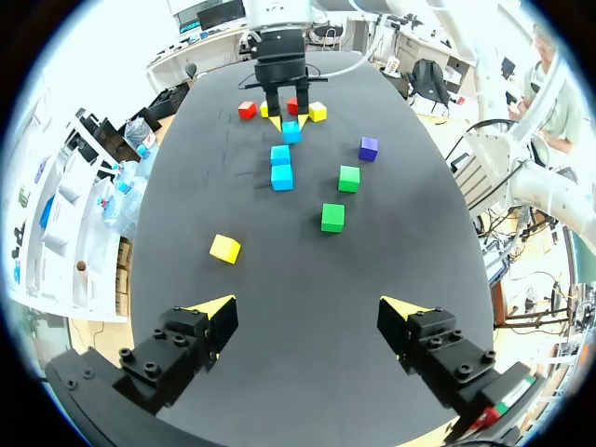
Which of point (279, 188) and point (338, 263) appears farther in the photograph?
point (279, 188)

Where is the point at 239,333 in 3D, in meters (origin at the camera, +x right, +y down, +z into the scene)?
(-0.095, 0.150, 0.237)

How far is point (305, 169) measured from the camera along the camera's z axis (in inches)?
12.94

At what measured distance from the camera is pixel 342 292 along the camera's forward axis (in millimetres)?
254

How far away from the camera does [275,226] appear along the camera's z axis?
0.293 meters

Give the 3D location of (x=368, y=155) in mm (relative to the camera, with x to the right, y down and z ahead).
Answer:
(109, -129, 319)

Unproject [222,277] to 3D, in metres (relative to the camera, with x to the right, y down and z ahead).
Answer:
(-0.126, 0.075, 0.267)

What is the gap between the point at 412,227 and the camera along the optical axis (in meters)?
0.284

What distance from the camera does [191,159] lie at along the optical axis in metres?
0.357

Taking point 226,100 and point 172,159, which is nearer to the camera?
point 172,159

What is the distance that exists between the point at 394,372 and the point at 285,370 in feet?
0.515

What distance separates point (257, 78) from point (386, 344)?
0.412 metres

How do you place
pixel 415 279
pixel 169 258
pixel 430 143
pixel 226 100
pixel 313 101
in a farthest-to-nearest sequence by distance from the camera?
pixel 226 100, pixel 313 101, pixel 430 143, pixel 169 258, pixel 415 279

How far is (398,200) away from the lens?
0.301 metres

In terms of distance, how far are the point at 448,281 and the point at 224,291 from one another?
349 millimetres

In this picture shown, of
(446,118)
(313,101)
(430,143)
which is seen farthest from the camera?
(446,118)

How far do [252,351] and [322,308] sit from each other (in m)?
0.118

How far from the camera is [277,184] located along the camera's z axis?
297 mm

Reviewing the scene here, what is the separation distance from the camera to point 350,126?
1.210 feet

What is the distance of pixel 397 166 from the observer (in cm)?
32.7

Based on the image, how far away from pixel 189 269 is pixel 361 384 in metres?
0.315

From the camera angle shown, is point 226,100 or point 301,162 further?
point 226,100

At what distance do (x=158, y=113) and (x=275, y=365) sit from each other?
2788 mm
